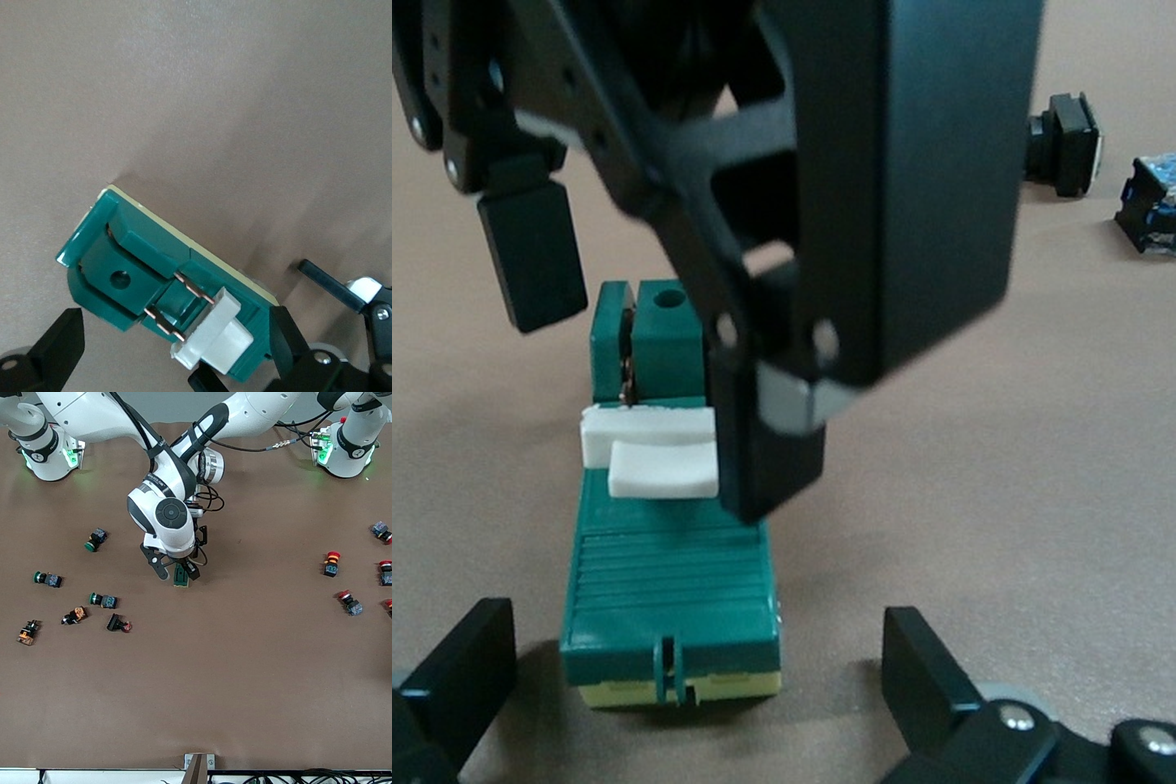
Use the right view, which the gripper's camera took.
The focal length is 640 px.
> what correction lines the end effector up with the raised white lever located at <655, 456>? horizontal and vertical
I need it in centimeters. Answer in a sentence.
The planar move that aligns the end effector with the raised white lever located at <655, 456> is 0.7 cm to the left and 5.3 cm up.
